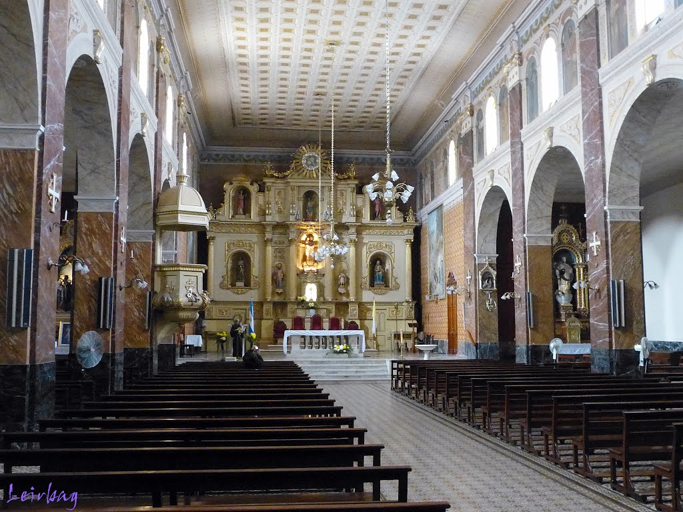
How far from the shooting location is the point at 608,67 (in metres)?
13.4

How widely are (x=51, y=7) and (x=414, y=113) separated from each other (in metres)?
18.2

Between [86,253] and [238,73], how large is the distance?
11.2 meters

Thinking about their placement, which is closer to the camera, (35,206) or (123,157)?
(35,206)

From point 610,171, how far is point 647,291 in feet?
36.6

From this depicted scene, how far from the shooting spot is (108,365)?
40.1ft

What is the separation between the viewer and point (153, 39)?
16.4m

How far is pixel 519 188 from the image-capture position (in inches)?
701

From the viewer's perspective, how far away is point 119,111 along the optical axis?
41.6ft

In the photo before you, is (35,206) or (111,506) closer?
(111,506)

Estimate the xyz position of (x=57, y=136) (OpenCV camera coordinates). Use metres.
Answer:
(-3.64, -1.54, 8.84)

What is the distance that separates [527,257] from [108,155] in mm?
10351

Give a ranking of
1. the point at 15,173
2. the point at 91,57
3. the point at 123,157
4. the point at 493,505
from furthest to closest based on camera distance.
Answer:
the point at 123,157
the point at 91,57
the point at 15,173
the point at 493,505

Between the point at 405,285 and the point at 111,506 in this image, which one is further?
the point at 405,285

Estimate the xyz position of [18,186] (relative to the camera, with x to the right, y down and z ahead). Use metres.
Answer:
(-3.90, -0.84, 8.32)

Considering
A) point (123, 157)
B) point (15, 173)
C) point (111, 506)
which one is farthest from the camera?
point (123, 157)

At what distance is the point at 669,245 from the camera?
2253 cm

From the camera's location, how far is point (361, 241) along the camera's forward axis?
2903 cm

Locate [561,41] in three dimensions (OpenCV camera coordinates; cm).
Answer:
(500, -488, 1563)

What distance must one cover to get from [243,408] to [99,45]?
7.00 metres

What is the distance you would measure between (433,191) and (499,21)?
10119 mm

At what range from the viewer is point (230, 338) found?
89.6ft

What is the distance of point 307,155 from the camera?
28.6 meters
